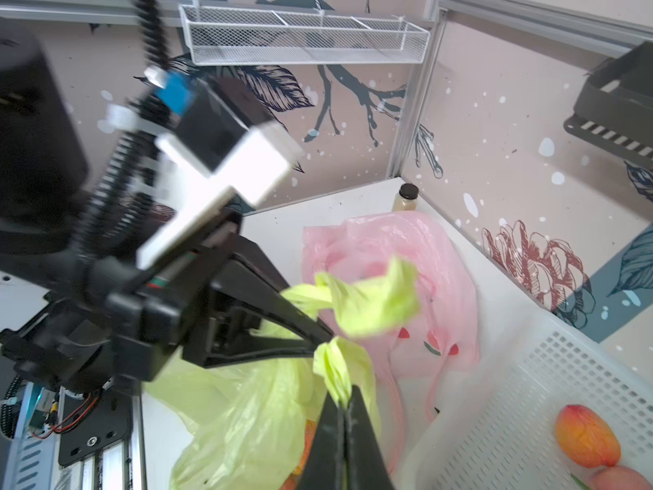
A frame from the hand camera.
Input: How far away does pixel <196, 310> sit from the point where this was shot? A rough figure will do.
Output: 14 cm
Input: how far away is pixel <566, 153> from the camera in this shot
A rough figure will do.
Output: 49 cm
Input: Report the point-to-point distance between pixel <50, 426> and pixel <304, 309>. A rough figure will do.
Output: 43 cm
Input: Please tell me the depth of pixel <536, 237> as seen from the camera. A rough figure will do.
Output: 58 cm
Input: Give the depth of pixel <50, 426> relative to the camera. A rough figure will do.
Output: 37 cm
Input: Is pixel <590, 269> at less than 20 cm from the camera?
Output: no
